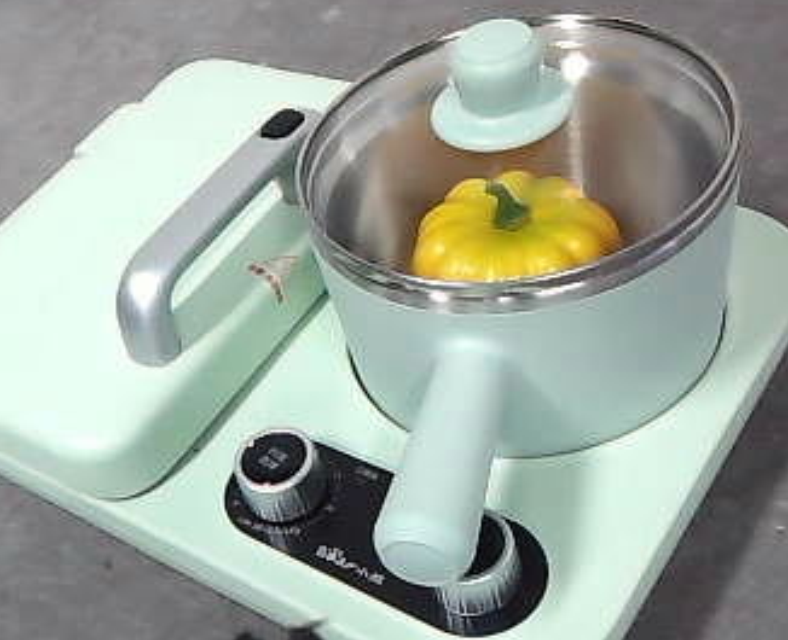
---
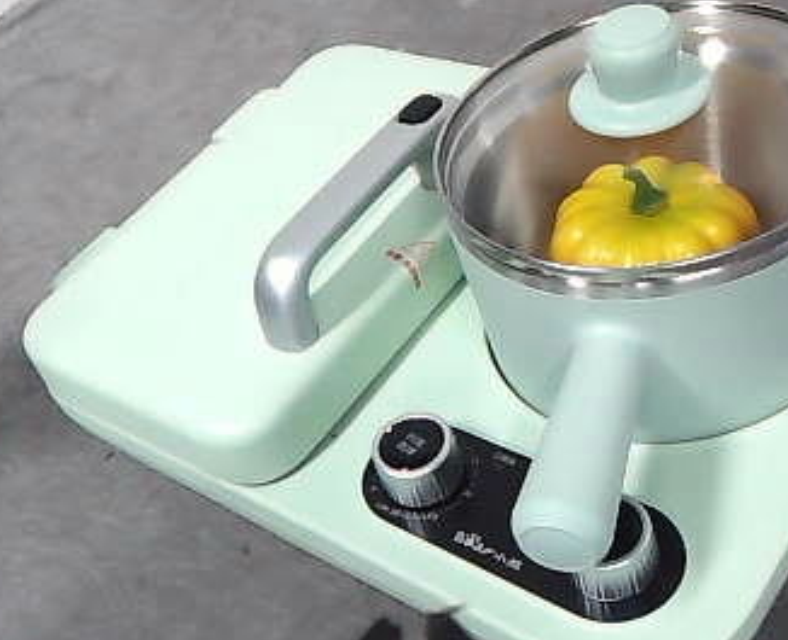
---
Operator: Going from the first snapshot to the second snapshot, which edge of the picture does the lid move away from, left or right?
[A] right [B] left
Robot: B
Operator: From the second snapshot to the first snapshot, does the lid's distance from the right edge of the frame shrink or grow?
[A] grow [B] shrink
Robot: A
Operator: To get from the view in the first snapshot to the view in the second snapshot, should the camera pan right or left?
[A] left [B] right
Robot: A
